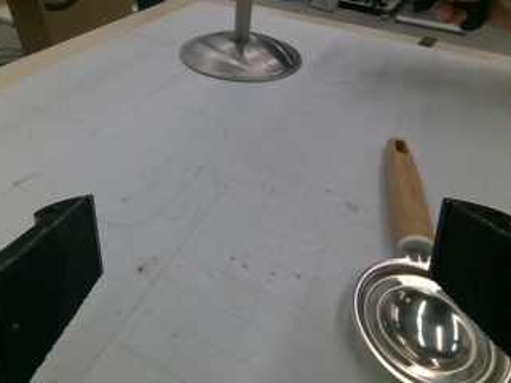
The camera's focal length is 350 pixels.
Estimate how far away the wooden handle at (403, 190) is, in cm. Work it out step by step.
Real size ≈ 2.1 cm
Endpoints: (389, 193), (422, 187)
Apparent size = √((422 − 389)² + (193 − 187)²) = 34 px
Distance from the camera = focal length × real size / apparent size = 350 × 2.1 / 34 = 21.6 cm
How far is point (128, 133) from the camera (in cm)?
29.0
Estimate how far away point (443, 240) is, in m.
0.090
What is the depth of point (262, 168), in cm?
26.7
